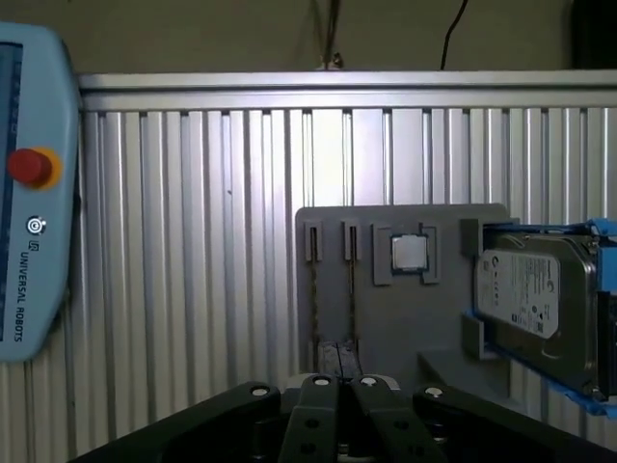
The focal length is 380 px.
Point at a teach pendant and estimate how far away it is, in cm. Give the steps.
Position in the image: (35, 192)
Opposite edges: (40, 27), (40, 348)
Size in pixels = 348 - 27 = 321 px
True size: about 28.0 cm
Depth = focal length * true size / size in pixels = 380 * 28.0 / 321 = 33.1 cm
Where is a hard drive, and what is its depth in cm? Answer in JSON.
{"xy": [574, 310], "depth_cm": 23.8}
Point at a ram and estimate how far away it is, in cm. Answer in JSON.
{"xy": [314, 299], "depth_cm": 36.4}
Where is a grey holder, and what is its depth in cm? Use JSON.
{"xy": [387, 329], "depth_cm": 36.9}
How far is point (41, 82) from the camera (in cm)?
32.5
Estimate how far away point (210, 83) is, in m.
0.36
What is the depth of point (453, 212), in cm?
36.8
